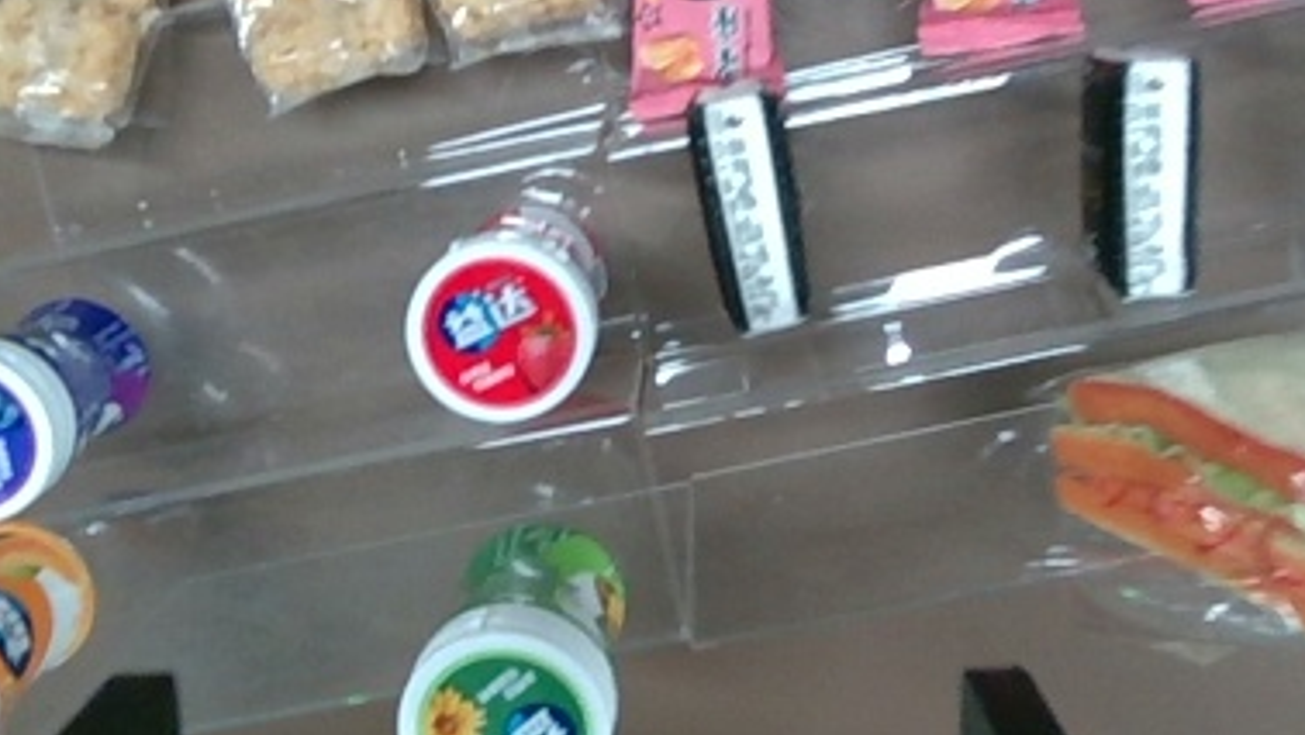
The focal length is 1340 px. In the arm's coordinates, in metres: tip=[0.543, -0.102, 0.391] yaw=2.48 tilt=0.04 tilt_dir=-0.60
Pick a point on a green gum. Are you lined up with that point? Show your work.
Green gum: at (509, 702)
Spot straight below the gripper: (691, 228)
Gap right in the picture ≈ -0.040 m
Gap up in the picture ≈ -0.091 m
Picture right, in the arm's axes = (cos(yaw), sin(yaw)) = (cos(2.48), sin(2.48)) = (-0.789, 0.614)
Picture up, in the arm's axes = (-sin(yaw), cos(yaw)) = (-0.614, -0.789)
Move = gap right × picture right + gap up × picture up = -0.040 × (-0.789, 0.614) + (-0.091) × (-0.614, -0.789) = (0.087, 0.047) m
Target = tip + move = (0.543, -0.102) + (0.087, 0.047) = (0.630, -0.055) m
Length of the move = √(0.087² + 0.047²) = 0.099 m
Lined up (within 0.02 m)? 0.099 ≥ 0.02, so no
